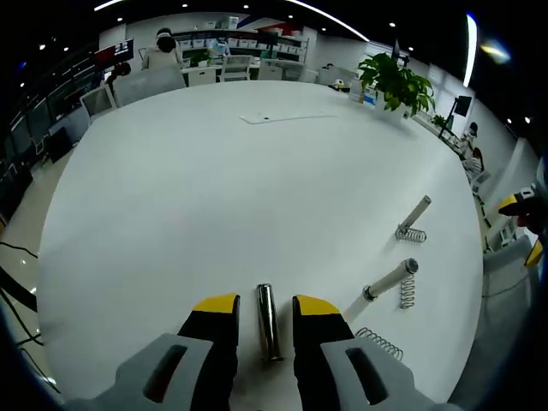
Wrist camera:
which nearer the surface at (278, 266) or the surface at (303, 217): the surface at (278, 266)
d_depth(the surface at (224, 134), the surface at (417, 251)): 12.3cm
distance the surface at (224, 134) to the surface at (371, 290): 31.7cm
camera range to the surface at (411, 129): 71.4cm
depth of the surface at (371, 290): 12.8cm
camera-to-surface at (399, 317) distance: 11.9cm
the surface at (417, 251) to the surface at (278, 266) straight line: 18.4cm
